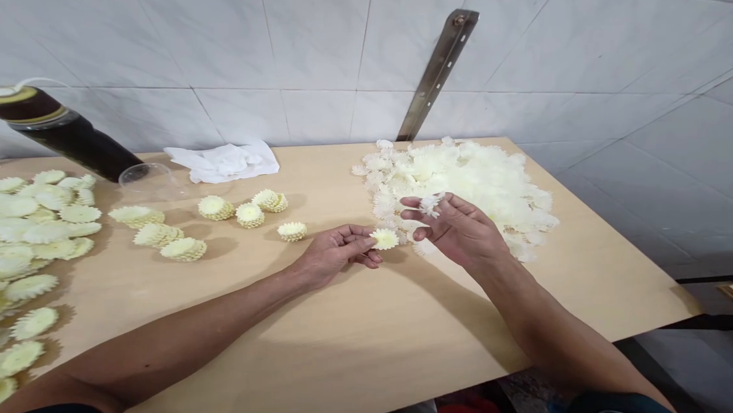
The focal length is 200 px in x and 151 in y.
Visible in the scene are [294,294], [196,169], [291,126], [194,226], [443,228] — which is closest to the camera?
[294,294]

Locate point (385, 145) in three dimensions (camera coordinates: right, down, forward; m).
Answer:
(0.048, -0.205, 0.536)

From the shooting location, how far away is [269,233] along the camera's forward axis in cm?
34.4

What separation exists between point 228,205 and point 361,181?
0.268 metres

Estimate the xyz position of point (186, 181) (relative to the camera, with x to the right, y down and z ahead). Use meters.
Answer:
(-0.358, -0.065, 0.376)

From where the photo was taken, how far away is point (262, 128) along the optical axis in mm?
447

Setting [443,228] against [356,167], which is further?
[356,167]

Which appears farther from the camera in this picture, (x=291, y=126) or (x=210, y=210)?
(x=291, y=126)

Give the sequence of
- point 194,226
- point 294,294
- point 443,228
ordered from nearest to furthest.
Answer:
point 294,294 → point 443,228 → point 194,226

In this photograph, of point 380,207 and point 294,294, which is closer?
point 294,294

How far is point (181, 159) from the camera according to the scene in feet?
1.239

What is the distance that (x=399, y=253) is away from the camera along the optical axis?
14.33 inches

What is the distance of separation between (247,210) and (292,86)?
31.8 cm

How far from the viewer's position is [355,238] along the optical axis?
323 millimetres

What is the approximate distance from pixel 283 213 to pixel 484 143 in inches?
21.58

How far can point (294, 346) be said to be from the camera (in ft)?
0.813

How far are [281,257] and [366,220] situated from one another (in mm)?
171

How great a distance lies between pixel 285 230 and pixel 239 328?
0.168 meters

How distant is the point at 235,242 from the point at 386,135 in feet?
1.625

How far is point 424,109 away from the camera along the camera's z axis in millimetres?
498

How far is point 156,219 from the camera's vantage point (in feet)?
1.010

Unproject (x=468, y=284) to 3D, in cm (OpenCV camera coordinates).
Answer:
(16.4, 16.9, 34.7)

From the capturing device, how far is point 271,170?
1.408 ft
